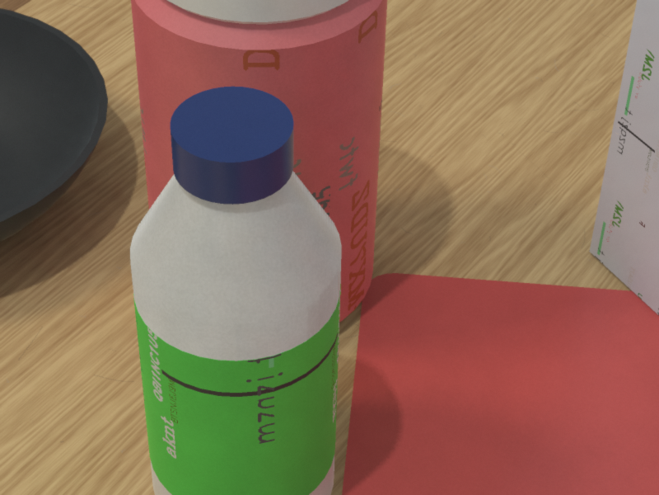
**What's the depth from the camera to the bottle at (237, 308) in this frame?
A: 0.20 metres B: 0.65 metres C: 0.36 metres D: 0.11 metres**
C

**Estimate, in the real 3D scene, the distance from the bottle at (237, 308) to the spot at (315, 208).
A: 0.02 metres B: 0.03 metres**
B

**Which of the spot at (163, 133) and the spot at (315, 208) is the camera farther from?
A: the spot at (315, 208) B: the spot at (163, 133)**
B

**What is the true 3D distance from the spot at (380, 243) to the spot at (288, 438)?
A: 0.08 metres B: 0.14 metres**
B

